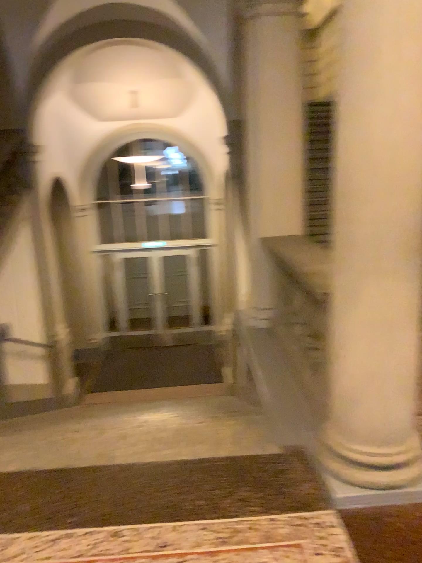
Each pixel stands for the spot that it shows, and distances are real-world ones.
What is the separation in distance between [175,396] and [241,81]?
2.99 metres

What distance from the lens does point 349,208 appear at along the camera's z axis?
192cm

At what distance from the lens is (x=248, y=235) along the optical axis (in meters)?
4.44

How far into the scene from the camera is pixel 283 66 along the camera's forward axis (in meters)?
4.06

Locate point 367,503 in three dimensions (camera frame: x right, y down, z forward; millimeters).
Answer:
(693, 1008, 2059)

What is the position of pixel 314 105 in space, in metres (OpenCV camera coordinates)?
(0.45, -0.73, 2.00)

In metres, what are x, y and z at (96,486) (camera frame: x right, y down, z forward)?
(-0.55, 1.03, 2.28)

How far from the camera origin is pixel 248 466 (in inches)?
93.6

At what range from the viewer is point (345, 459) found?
216cm

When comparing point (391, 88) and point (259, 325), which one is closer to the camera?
point (391, 88)

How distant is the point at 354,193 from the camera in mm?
1902

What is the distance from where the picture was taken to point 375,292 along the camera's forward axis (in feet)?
6.46

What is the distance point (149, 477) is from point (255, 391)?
1.32m

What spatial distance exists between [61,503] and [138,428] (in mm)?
701

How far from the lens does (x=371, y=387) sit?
6.78 feet

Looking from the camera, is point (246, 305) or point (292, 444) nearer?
point (292, 444)

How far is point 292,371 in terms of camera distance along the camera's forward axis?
122 inches

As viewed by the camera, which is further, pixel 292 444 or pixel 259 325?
pixel 259 325

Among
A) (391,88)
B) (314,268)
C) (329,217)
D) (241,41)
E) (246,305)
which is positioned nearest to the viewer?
(391,88)

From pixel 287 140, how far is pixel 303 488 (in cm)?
301

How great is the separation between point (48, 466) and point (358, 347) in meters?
1.69

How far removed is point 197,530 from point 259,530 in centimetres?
26

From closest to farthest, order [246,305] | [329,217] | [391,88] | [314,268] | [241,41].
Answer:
[391,88] < [329,217] < [314,268] < [241,41] < [246,305]
